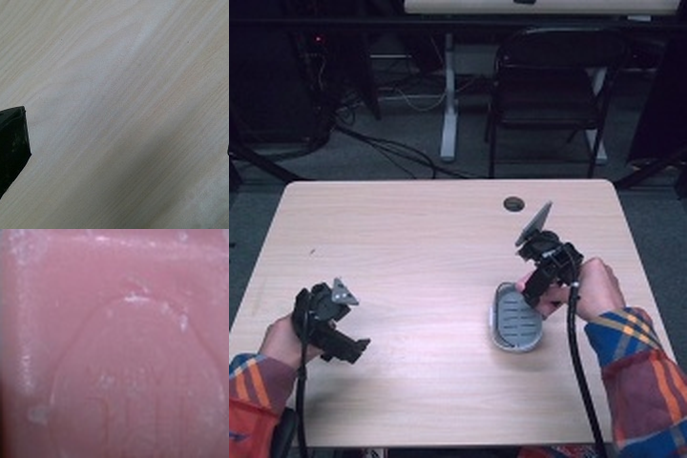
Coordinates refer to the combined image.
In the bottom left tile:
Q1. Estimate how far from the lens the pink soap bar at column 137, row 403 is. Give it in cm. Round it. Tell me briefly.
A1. The pink soap bar at column 137, row 403 appears at a camera distance of 8 cm.

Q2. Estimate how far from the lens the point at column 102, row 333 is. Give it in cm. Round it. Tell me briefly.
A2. The point at column 102, row 333 appears at a camera distance of 8 cm.

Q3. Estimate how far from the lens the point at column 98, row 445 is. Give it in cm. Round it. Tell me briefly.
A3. The point at column 98, row 445 appears at a camera distance of 8 cm.

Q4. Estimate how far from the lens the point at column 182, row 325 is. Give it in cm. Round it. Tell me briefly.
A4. The point at column 182, row 325 appears at a camera distance of 8 cm.

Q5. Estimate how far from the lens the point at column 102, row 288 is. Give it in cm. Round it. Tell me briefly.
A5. The point at column 102, row 288 appears at a camera distance of 8 cm.

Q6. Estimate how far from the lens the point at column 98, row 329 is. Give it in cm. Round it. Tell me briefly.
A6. The point at column 98, row 329 appears at a camera distance of 8 cm.

